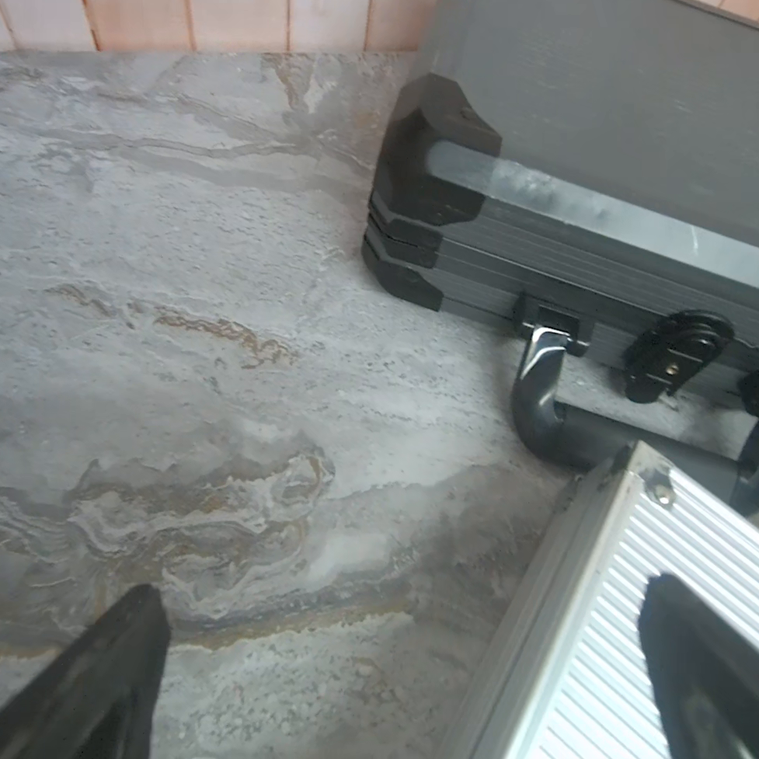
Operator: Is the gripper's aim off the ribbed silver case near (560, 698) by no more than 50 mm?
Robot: No.
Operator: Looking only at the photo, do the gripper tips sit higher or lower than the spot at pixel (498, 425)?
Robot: Lower.
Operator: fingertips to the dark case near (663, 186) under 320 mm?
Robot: Yes.
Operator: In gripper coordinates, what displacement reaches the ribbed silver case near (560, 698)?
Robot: 44 mm to the right / 72 mm down / 23 mm forward.
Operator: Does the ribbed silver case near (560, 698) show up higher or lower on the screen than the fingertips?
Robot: Lower.
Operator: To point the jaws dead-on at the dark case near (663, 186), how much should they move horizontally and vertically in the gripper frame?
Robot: 106 mm to the right / 33 mm up.
